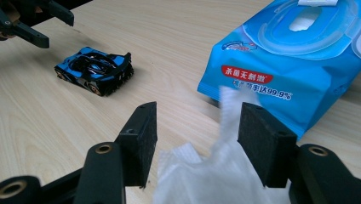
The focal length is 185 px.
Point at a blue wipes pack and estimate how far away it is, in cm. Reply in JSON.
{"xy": [290, 55], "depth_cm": 16.6}
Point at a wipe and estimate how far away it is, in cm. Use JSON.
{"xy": [213, 170], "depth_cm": 15.9}
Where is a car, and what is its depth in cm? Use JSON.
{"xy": [94, 70], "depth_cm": 25.6}
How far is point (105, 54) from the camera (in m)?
0.289
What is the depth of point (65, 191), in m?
0.062
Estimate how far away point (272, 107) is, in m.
0.161
